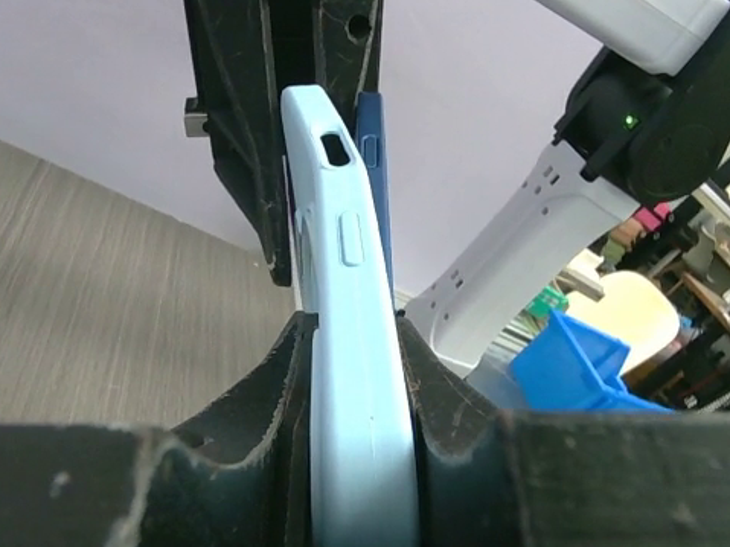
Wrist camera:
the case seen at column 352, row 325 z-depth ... 9.0 cm
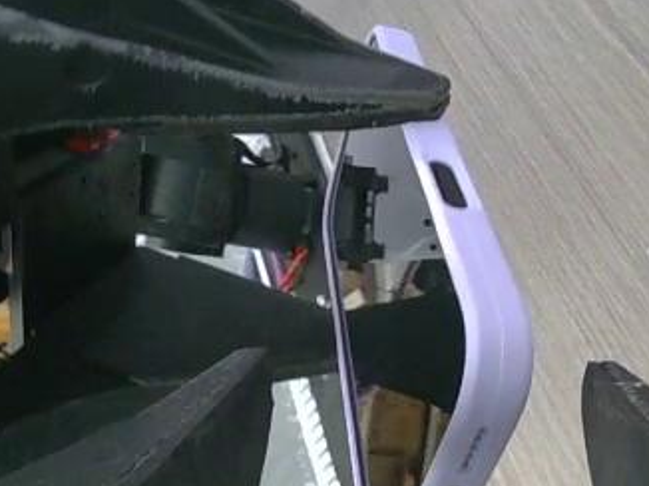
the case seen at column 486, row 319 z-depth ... 12.4 cm
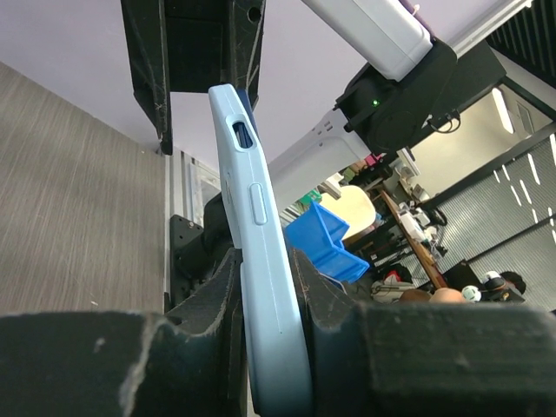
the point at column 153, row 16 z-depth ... 18.7 cm
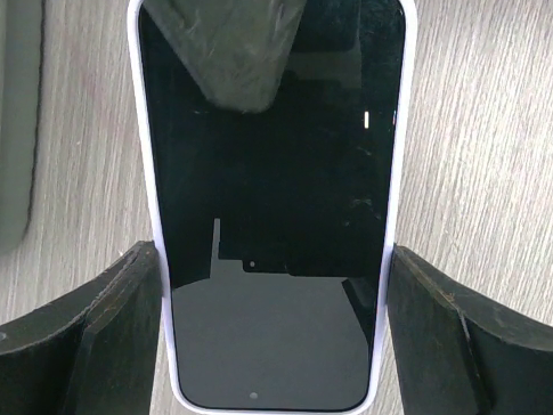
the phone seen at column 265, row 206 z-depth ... 13.4 cm
